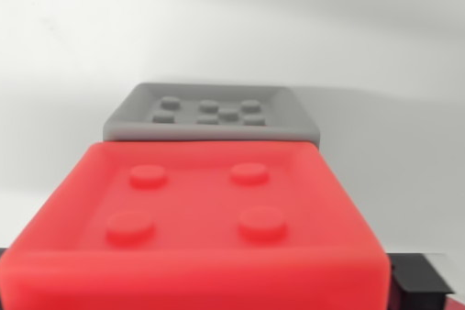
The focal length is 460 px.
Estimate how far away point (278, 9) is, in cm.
15.8
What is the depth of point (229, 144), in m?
0.11
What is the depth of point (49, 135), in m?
0.17
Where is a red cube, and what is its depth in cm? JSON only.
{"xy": [198, 249], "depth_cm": 7.1}
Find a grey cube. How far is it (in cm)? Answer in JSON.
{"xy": [159, 111], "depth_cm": 13.1}
